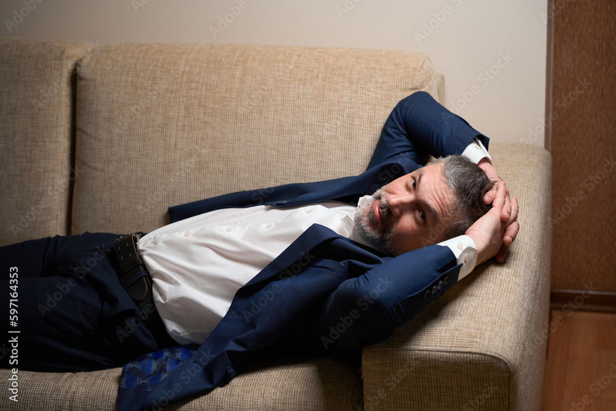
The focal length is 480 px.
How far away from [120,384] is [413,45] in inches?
57.1

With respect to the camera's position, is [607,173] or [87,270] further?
[607,173]

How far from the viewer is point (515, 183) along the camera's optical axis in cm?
140

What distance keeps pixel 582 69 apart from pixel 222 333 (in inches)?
61.3

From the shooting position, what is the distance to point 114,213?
161 centimetres

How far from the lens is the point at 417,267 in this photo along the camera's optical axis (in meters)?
0.96

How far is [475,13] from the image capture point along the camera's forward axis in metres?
1.69

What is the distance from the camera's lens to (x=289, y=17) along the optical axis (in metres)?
1.84

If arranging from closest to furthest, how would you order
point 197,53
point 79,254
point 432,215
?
point 432,215 → point 79,254 → point 197,53

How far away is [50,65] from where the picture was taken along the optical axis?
5.50 ft

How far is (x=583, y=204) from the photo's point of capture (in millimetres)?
1883

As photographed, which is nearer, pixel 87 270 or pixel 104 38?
pixel 87 270

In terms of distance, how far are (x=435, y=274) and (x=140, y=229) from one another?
41.1 inches

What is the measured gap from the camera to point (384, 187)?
1.31 meters

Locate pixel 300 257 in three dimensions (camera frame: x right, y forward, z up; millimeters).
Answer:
(-17, 1162, -125)

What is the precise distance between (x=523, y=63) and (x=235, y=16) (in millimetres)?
1085

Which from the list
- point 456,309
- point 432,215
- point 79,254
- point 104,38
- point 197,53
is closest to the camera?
point 456,309

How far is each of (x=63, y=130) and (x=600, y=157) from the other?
6.44 ft

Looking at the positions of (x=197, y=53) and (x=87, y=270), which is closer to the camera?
(x=87, y=270)

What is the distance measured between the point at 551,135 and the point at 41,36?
2119 millimetres

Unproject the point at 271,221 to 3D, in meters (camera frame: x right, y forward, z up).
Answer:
(-0.11, 1.39, -0.05)

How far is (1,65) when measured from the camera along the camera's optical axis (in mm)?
1674

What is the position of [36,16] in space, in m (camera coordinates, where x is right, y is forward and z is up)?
(-1.14, 2.03, 0.79)
